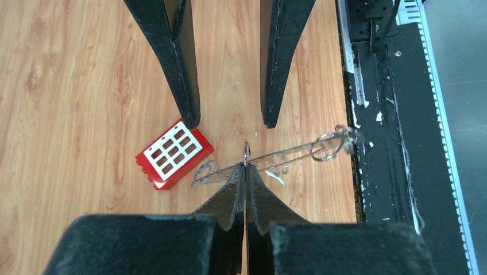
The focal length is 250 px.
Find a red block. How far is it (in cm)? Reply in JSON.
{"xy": [180, 149], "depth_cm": 35.8}
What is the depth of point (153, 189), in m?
0.386
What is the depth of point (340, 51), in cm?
40.5
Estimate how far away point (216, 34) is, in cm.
43.0
